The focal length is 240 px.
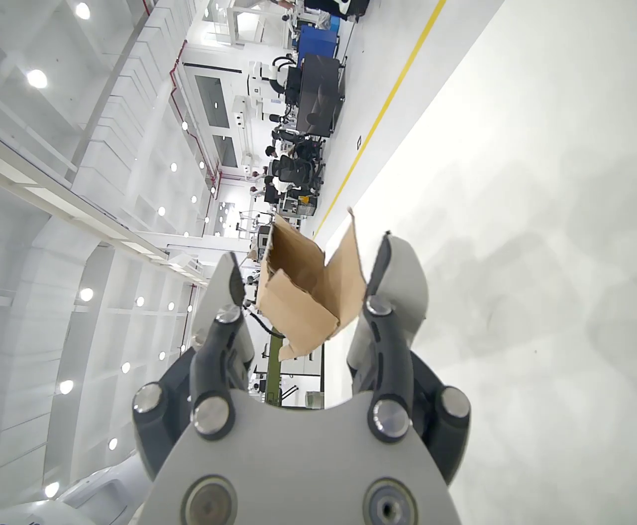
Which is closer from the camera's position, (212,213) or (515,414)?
(515,414)

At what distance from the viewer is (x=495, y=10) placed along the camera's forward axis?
920 mm

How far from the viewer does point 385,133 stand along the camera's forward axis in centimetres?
189.0

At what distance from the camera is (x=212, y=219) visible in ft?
21.375

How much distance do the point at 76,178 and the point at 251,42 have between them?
173.86 inches

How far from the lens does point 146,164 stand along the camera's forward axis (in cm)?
452.4

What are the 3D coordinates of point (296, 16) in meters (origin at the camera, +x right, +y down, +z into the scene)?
(-0.329, -3.787, 3.574)

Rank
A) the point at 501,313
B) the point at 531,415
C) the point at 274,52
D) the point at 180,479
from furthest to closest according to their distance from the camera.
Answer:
the point at 274,52 > the point at 501,313 > the point at 531,415 > the point at 180,479

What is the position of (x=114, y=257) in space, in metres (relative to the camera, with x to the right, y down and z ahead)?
(-3.801, 0.129, 4.236)

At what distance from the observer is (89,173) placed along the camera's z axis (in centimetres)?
357.4

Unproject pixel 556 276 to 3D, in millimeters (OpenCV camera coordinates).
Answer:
(174, 19, 159)

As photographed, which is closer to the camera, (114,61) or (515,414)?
(515,414)

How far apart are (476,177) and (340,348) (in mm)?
508

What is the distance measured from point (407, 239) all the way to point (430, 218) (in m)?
0.058

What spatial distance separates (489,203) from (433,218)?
0.086m

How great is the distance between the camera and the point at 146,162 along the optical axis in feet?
14.810

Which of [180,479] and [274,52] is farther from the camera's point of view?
[274,52]

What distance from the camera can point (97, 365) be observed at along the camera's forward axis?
3.758 meters

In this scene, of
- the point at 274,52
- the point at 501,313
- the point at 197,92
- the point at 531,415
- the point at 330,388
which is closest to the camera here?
the point at 531,415

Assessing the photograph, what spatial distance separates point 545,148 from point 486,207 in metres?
0.067

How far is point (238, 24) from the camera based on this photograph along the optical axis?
4818mm

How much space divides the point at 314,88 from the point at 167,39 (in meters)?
3.926

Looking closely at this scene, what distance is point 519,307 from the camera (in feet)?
0.609
